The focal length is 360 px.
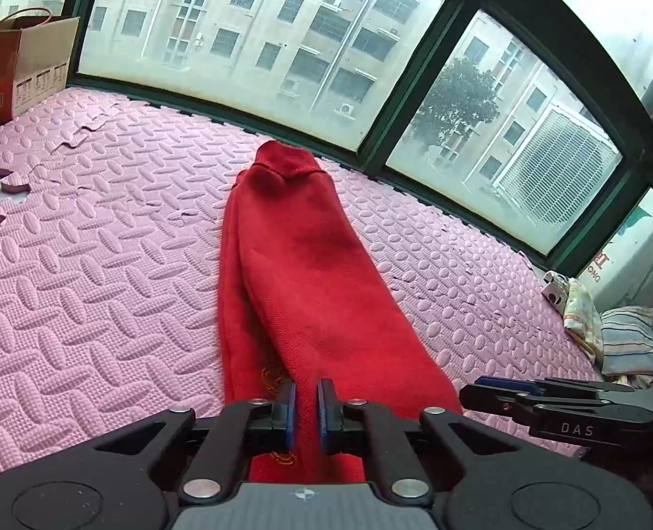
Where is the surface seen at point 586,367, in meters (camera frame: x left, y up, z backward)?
(-0.490, -0.175, -0.513)

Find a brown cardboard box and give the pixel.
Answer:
(11, 69)

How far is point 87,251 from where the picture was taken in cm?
23.7

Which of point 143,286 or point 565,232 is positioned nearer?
point 143,286

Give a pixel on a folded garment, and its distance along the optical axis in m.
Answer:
(304, 270), 0.266 m

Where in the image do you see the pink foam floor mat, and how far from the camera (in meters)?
[64,270], 0.214 meters

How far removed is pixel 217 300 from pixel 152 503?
224 millimetres

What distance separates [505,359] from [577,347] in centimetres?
31.2

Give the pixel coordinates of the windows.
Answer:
(256, 35)

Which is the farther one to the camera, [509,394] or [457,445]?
[509,394]

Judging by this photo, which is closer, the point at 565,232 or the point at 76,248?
the point at 76,248

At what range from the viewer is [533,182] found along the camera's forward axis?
73.2cm

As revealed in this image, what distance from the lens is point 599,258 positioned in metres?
0.958

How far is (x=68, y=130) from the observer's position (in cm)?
34.4

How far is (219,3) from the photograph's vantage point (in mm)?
457

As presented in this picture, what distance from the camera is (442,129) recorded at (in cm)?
64.3

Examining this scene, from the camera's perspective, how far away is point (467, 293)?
46.8 cm

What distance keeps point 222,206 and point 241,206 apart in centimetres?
5.1

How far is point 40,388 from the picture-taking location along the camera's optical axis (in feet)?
0.480

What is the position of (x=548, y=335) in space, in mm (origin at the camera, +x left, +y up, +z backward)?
(-383, -111, -518)

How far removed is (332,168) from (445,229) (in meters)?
0.230
